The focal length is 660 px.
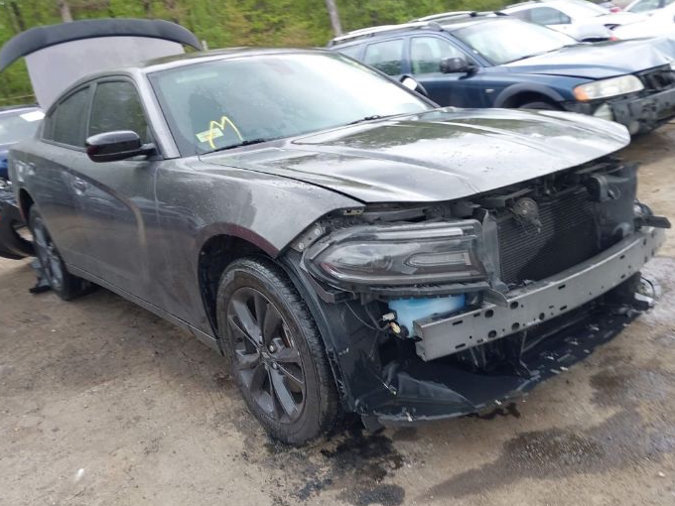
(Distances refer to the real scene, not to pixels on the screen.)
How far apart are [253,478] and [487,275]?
1.31 m

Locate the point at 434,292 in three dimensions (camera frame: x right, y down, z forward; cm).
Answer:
(34, 14, 228)

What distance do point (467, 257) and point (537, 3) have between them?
14.4 metres

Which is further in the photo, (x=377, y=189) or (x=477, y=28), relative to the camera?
(x=477, y=28)

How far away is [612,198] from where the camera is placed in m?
2.90

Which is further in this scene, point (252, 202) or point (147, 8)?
point (147, 8)

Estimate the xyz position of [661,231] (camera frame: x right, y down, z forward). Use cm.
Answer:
(155, -10, 310)

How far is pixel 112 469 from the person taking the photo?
2996mm

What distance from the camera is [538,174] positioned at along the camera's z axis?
252 centimetres

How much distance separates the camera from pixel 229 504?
103 inches

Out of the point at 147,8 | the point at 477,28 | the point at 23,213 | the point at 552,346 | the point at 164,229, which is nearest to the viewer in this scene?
the point at 552,346

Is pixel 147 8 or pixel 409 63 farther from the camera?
pixel 147 8

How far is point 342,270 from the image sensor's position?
7.57ft

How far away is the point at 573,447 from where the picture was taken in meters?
2.62

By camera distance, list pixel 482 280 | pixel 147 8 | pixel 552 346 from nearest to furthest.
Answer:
pixel 482 280 < pixel 552 346 < pixel 147 8

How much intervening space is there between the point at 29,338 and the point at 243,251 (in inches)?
103

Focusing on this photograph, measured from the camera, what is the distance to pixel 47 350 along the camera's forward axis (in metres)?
4.49

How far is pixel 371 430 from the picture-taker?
8.33 feet

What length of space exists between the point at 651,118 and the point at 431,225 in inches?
195

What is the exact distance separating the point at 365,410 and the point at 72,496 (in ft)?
4.46

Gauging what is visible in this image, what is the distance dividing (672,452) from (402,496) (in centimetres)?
106

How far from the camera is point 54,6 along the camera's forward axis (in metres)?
19.6

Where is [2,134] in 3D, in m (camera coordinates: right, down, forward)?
(-4.56, -1.62, 9.11)
